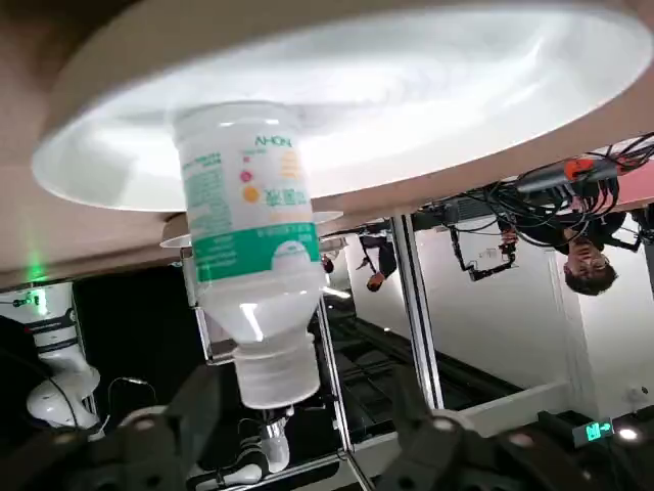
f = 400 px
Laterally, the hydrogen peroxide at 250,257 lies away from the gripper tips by 0.017 m left.
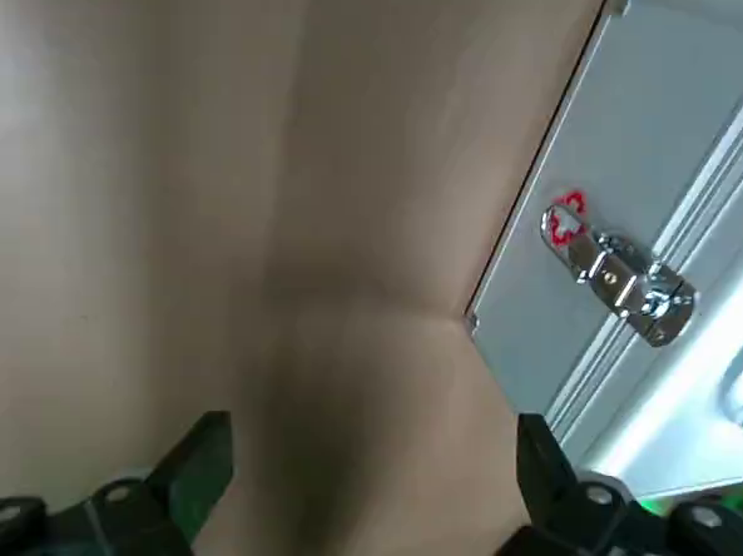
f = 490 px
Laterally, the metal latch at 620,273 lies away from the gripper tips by 0.108 m right.
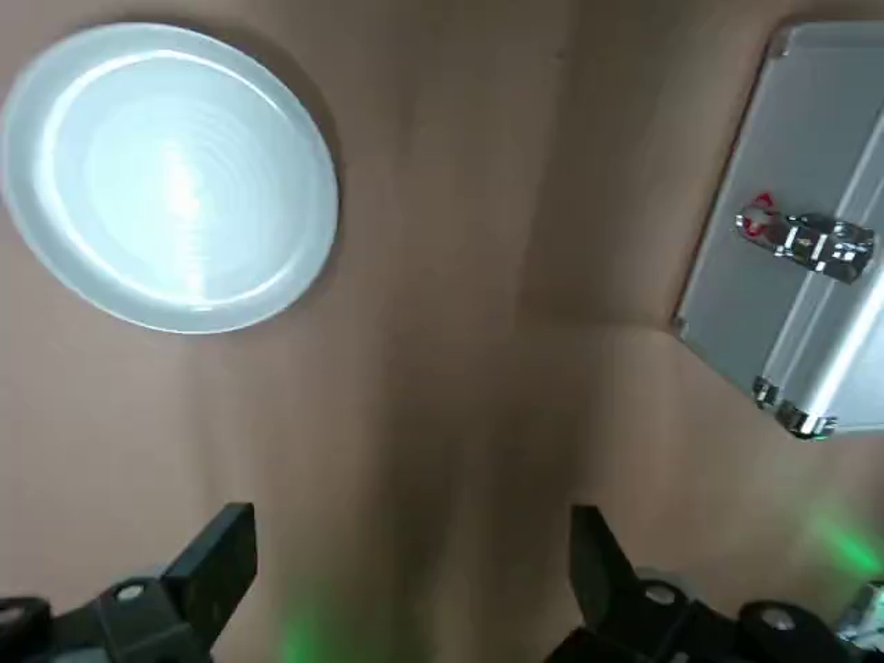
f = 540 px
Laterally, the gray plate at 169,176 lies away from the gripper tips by 0.164 m left.
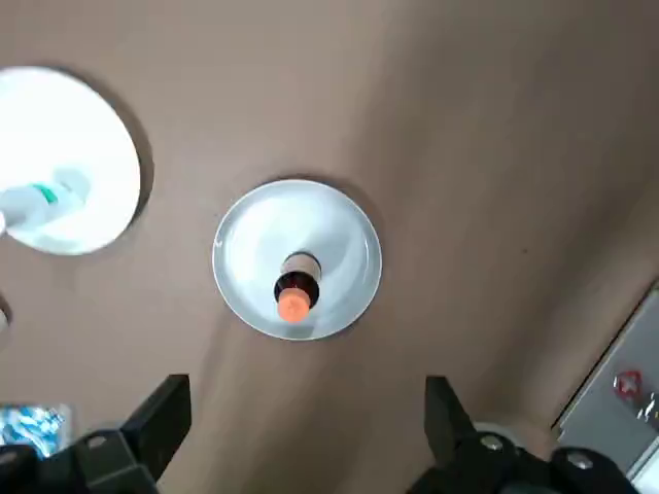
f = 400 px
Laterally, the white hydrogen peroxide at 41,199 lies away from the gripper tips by 0.270 m left.
